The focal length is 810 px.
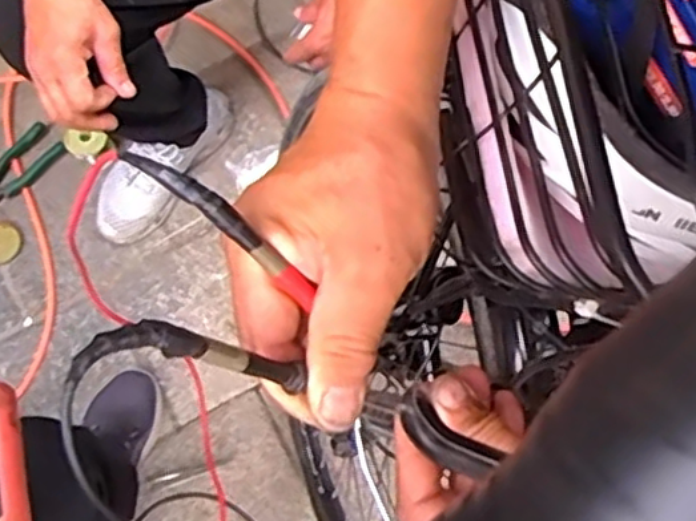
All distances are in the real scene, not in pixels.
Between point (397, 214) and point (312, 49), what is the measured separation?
621 millimetres

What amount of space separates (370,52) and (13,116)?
1.077 m

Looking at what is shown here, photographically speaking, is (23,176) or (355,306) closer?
(355,306)

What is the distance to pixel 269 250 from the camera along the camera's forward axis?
315 millimetres

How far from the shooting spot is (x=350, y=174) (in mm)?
317

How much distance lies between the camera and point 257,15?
4.369ft

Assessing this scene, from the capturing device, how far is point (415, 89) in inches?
12.96

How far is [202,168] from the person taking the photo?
123.8 centimetres

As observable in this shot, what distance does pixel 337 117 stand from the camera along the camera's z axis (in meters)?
0.329

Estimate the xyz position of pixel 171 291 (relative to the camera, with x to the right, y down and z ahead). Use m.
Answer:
(-0.264, 0.047, 1.192)

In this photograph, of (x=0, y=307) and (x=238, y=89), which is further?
(x=238, y=89)

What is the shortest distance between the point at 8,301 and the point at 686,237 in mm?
1028

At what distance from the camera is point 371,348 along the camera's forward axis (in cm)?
32.0

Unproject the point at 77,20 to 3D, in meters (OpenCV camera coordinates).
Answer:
(-0.242, -0.216, 0.712)

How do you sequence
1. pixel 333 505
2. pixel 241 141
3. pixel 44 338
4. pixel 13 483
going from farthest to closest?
pixel 241 141, pixel 44 338, pixel 333 505, pixel 13 483

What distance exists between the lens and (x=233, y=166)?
4.086 feet

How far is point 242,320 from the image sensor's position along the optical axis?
1.073 feet

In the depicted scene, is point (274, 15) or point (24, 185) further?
point (274, 15)

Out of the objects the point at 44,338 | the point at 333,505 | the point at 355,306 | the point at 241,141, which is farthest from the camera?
the point at 241,141

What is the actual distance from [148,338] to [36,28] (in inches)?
21.03

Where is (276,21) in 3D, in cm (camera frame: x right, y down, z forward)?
(-11.9, -39.6, 133.2)

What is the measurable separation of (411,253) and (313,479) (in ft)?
2.605

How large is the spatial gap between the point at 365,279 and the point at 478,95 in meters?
0.136
